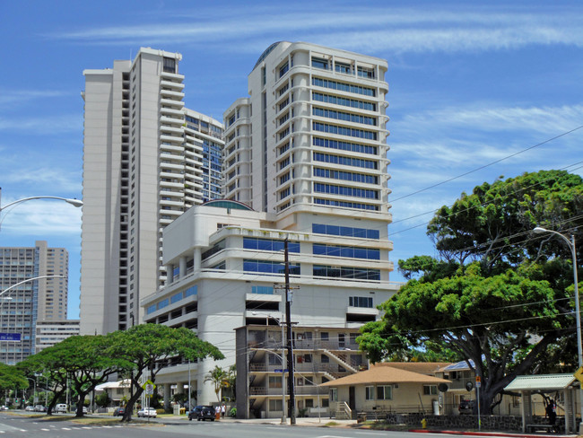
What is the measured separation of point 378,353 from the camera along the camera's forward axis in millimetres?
51938

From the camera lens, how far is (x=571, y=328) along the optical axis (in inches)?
1610

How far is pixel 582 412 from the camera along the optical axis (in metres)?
34.1

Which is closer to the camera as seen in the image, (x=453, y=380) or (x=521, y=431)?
(x=521, y=431)

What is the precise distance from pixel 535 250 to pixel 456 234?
5.96 m

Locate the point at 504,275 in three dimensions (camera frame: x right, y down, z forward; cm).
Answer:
(1314, 346, 4238)

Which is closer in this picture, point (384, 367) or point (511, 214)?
point (511, 214)

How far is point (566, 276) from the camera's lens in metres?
42.3

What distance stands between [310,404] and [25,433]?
40460 millimetres

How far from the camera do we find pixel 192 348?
2499 inches

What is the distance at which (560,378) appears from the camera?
3625cm

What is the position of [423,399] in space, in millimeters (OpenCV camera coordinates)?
(10875, 14856, 56469)

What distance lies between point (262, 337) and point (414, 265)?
25.3 meters

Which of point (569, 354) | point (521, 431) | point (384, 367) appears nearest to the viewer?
point (521, 431)

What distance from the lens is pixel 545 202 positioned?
43438 millimetres

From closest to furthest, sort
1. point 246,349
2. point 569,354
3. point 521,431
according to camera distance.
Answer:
point 521,431
point 569,354
point 246,349

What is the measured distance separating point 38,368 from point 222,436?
49711mm

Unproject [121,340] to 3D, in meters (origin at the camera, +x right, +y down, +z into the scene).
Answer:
(-14.91, 10.66, 60.28)

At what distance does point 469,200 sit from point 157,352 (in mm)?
29724

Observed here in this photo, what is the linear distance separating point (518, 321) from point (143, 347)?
3266 centimetres

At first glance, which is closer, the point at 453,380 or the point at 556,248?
the point at 556,248

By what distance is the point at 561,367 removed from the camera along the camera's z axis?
50344mm

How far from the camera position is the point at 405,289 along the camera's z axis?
161 ft
